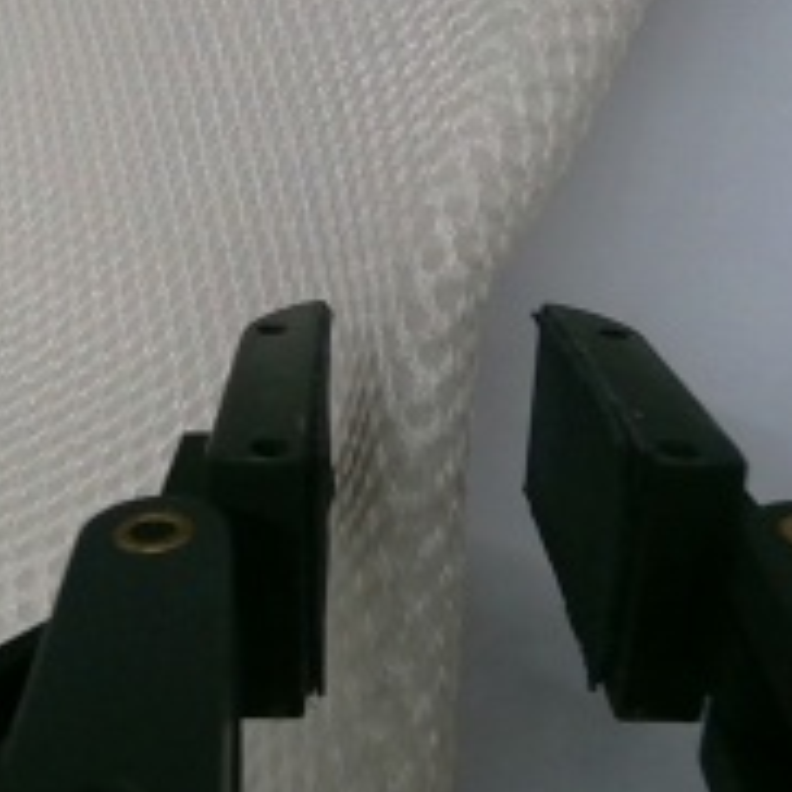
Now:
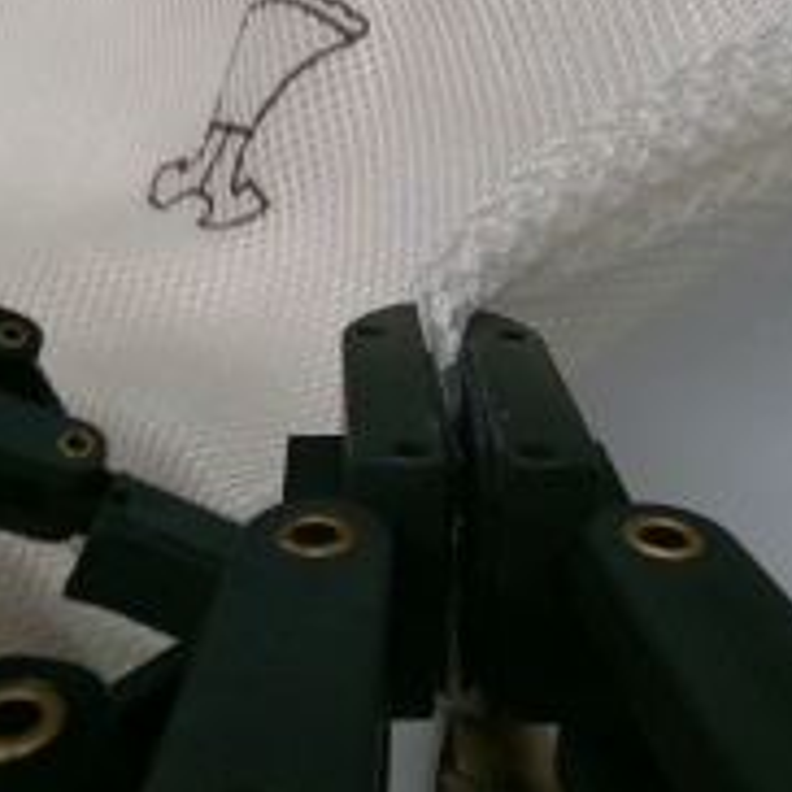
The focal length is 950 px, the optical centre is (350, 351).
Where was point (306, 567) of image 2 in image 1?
on the gripper
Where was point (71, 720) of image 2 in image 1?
on the gripper
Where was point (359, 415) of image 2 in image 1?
on the gripper
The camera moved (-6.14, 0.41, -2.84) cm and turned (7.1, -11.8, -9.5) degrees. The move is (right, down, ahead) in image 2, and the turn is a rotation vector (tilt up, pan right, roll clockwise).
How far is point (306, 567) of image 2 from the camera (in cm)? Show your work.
Match in image 1: it moves with the camera, so can't triangulate
Depth by eye ≈ 6.8 cm
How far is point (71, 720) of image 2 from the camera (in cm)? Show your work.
Match in image 1: it moves with the camera, so can't triangulate
Depth by eye ≈ 5.7 cm
